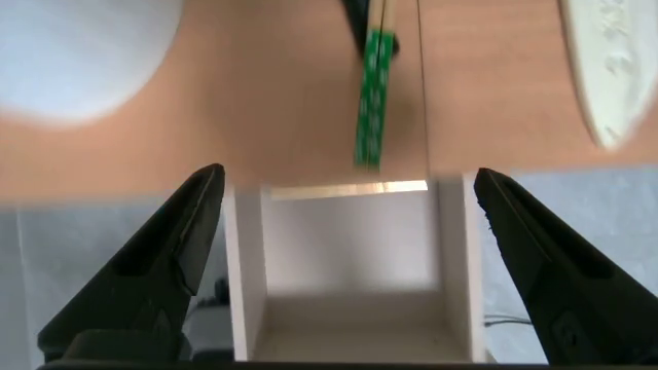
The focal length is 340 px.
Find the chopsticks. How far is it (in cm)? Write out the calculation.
Pixel: (372, 103)
Opposite edges: (361, 83), (387, 85)
Size in pixels = sqrt((387 - 361)^2 + (85 - 83)^2) = 26 px
Real size: about 1.6 cm
Depth = focal length * real size / size in pixels = 340 * 1.6 / 26 = 20.9 cm
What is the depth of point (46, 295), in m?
1.07
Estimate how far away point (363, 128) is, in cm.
21.2
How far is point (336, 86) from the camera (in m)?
0.21
